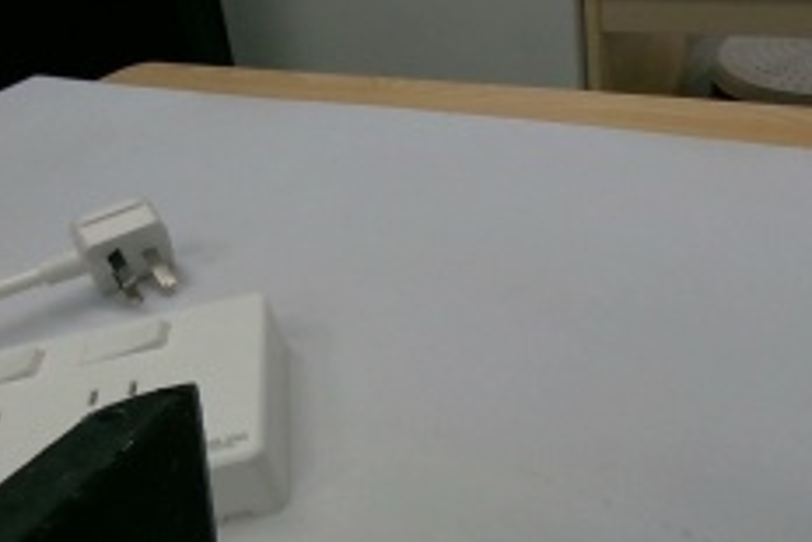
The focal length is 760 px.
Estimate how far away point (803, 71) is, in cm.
170.2
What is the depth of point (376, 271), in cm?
32.4
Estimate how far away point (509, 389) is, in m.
0.26
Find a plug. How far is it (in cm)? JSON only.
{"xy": [120, 239], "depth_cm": 31.7}
